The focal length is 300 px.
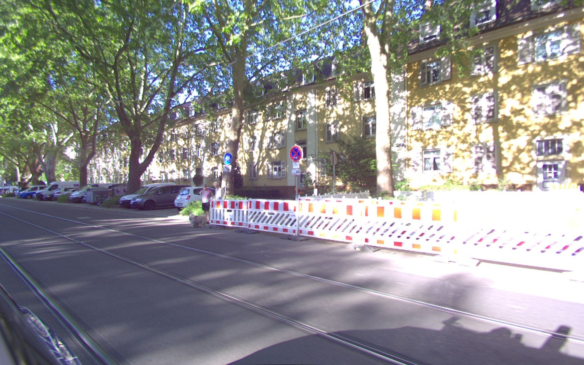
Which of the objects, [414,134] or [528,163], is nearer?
[528,163]

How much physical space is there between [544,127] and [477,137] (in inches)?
123

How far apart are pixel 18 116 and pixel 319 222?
3369 centimetres

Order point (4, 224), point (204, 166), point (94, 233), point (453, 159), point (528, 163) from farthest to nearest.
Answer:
point (204, 166), point (453, 159), point (528, 163), point (4, 224), point (94, 233)

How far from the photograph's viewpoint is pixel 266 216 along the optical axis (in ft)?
46.8

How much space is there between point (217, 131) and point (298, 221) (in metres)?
29.4

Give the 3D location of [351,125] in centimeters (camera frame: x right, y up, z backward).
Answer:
(523, 444, -2491)

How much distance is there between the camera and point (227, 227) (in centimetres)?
1121

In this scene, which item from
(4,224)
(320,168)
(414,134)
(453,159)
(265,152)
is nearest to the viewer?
(4,224)

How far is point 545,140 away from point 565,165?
1575mm

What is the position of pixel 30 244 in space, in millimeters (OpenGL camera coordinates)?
(-6802, -1611, -8038)

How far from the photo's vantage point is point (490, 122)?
18.1m

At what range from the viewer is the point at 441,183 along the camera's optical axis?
58.8ft

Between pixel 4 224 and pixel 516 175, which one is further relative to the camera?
pixel 516 175

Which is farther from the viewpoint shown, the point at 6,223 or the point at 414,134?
the point at 414,134

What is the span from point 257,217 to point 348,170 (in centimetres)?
889

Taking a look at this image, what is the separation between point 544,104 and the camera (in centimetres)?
1653

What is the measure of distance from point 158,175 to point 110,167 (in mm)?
19617

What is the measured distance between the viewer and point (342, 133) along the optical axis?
1005 inches

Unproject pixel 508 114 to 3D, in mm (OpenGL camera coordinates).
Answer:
(12782, 3748, -17588)

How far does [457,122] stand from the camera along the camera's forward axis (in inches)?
760

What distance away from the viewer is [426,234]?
7464 millimetres

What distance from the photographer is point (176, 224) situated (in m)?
12.3
